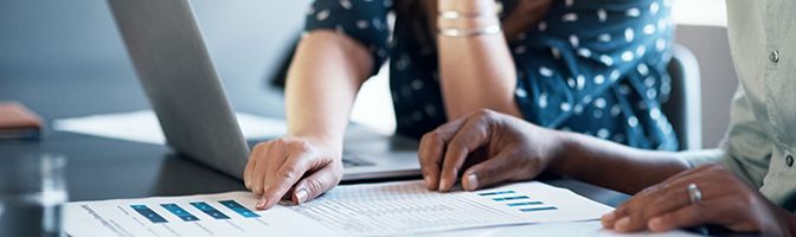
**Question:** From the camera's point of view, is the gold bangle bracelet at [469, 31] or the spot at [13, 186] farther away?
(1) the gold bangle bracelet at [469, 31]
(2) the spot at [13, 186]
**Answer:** (1) the gold bangle bracelet at [469, 31]

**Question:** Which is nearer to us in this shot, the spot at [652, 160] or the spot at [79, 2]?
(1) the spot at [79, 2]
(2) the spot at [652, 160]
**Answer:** (2) the spot at [652, 160]

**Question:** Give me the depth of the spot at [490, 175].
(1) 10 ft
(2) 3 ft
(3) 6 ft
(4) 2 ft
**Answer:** (3) 6 ft

